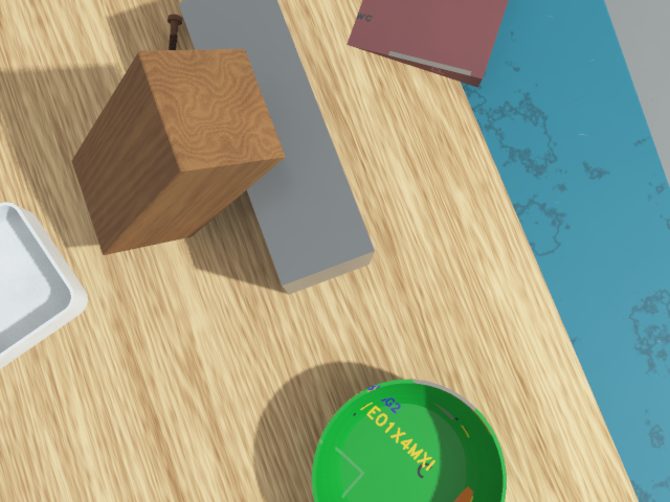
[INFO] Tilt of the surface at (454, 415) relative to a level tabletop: 52°
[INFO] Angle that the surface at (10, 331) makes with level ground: 0°
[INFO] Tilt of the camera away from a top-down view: 8°
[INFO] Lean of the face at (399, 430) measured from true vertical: 90°
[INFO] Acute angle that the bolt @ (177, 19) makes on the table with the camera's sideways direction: 87°
